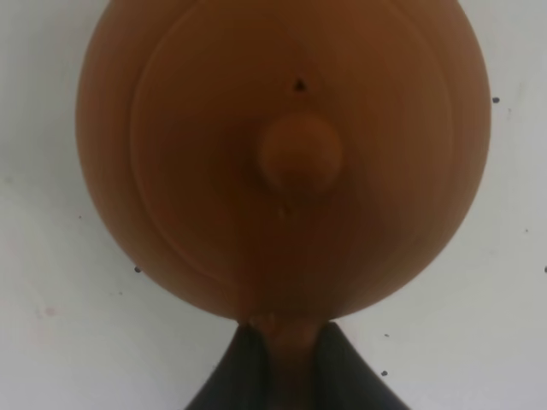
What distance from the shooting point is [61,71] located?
18.1 centimetres

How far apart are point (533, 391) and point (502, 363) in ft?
0.059

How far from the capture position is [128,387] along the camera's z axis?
8.45 inches

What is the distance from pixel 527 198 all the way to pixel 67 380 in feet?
0.628

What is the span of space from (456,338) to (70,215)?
15.4 centimetres

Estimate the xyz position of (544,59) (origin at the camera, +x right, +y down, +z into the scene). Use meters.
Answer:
(0.088, -0.047, 0.170)

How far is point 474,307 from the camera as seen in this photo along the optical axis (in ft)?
0.648

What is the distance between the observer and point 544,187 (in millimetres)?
183

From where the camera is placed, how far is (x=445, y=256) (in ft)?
0.630

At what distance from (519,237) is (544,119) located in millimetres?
42

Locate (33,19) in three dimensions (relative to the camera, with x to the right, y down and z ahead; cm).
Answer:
(-8.0, -6.2, 17.6)

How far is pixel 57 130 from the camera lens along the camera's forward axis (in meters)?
0.186

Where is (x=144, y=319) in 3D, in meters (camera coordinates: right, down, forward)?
(-0.050, 0.045, 0.205)

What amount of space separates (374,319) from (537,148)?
84 millimetres

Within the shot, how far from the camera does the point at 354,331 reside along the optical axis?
7.94 inches

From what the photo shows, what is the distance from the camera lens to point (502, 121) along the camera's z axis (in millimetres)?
178

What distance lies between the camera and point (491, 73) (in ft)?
0.568

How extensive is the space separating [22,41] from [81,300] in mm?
97
